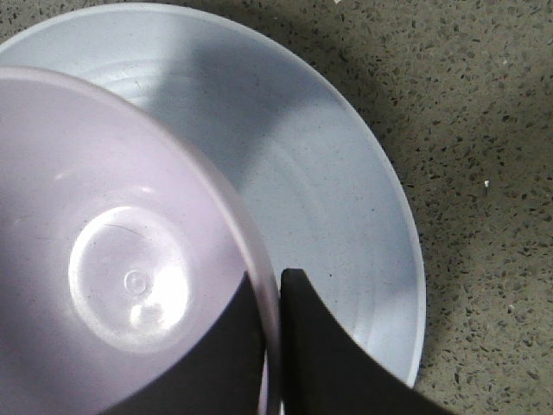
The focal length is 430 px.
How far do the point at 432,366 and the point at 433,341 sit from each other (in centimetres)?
1.0

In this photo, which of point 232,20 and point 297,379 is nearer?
point 297,379

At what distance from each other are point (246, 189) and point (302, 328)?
97mm

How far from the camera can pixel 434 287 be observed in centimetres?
17.3

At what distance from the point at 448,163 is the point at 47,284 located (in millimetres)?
159

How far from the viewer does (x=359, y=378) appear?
0.224 ft

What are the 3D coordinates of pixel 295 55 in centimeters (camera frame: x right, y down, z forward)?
(0.5, -5.7, 16.7)

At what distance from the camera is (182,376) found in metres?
0.067

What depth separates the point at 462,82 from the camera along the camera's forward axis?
16.7 cm

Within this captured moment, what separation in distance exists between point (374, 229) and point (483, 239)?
44 millimetres

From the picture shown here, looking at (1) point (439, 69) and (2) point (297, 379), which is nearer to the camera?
(2) point (297, 379)

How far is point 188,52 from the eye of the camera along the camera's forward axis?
0.168 meters

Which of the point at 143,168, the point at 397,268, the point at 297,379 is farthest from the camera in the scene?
the point at 397,268

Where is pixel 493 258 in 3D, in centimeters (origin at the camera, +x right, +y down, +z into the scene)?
(8.4, 2.3, 17.1)

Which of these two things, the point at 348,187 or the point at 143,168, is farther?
the point at 348,187

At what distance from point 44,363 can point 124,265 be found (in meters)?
0.044

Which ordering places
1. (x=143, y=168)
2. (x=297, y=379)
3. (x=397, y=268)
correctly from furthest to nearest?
(x=397, y=268), (x=143, y=168), (x=297, y=379)

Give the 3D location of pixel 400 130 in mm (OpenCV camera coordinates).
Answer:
(48, -28, 171)

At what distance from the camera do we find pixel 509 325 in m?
0.172

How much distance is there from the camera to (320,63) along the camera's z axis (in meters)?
0.171

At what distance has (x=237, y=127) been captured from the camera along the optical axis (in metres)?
0.173

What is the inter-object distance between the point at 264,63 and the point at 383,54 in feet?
0.155

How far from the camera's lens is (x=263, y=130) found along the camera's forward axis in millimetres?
171
